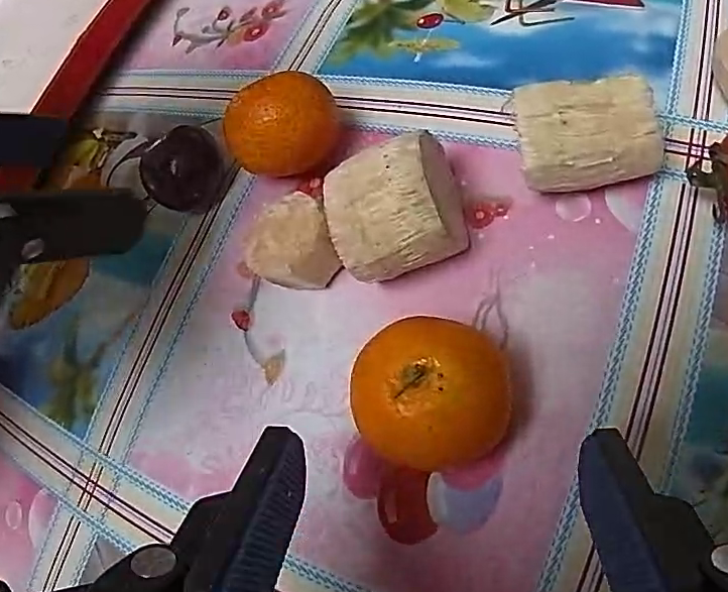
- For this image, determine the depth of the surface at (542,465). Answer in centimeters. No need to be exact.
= 13
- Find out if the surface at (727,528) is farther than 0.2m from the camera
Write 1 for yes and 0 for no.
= 0
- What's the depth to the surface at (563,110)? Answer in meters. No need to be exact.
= 0.14
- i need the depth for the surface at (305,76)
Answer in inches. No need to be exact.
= 7
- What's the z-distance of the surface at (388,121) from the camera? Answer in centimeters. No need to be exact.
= 19
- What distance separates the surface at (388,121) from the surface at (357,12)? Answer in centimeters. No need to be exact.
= 6
